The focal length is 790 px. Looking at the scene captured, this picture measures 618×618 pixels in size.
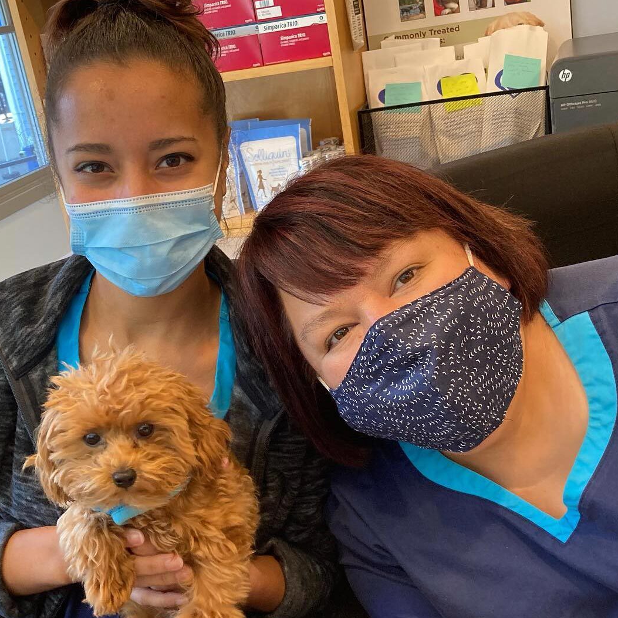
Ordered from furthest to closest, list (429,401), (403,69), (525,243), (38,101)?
(403,69)
(38,101)
(525,243)
(429,401)

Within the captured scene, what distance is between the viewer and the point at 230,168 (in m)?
3.13

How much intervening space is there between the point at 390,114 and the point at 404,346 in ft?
6.65

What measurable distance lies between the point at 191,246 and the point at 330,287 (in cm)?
33

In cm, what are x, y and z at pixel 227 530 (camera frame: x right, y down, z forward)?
(-13, 35, 125)

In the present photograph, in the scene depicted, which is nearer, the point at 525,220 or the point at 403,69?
the point at 525,220

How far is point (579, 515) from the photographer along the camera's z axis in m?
1.21

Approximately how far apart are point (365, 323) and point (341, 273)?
0.08m

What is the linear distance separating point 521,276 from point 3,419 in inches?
36.1

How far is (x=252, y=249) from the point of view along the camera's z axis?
1.29 metres

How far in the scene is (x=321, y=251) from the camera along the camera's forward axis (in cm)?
118

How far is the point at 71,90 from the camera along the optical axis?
4.35 ft

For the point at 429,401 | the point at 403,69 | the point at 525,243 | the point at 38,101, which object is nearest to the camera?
the point at 429,401

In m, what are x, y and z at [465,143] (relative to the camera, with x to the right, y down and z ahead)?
(0.57, -0.60, 2.90)

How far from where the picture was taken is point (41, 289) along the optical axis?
145cm

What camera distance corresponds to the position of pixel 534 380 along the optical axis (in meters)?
1.27

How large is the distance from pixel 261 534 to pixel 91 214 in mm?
641

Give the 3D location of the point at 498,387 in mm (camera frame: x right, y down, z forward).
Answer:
(280, 115, 1167)

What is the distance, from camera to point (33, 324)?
1.39 meters

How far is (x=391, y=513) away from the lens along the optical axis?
1.32 meters

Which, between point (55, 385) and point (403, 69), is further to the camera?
point (403, 69)

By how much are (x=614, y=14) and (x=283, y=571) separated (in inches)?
103

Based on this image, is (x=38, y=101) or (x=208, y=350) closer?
(x=208, y=350)
